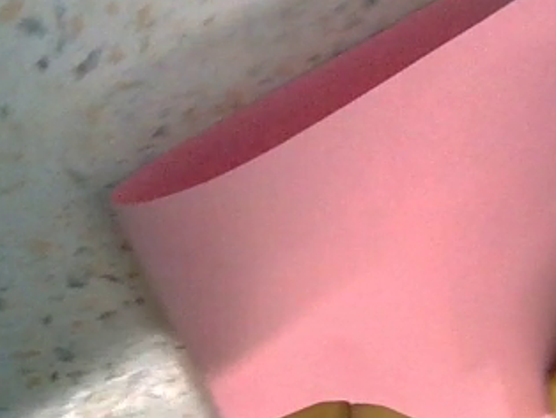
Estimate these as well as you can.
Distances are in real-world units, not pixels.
[request] From point (92, 146), how far is point (231, 174)?
[reply] roughly 2.0 cm
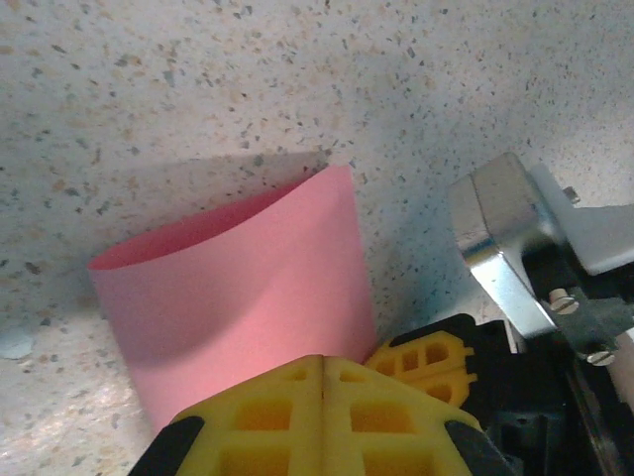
[request] From point (606, 159), how far is point (249, 321)?
[reply] roughly 32.0 cm
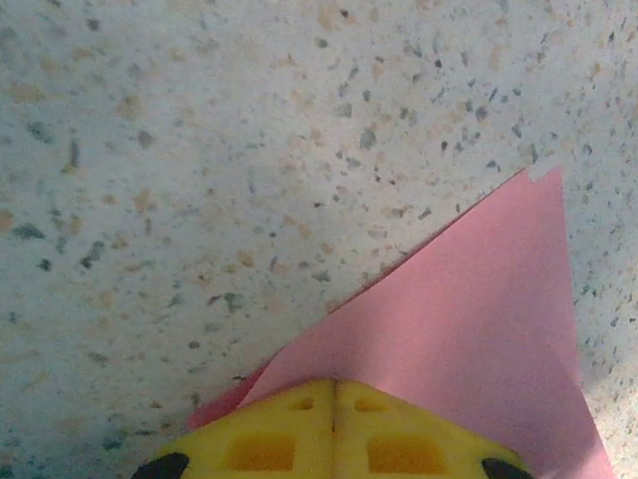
[request] From point (202, 208), how far is point (379, 94)?
[reply] roughly 3.7 cm
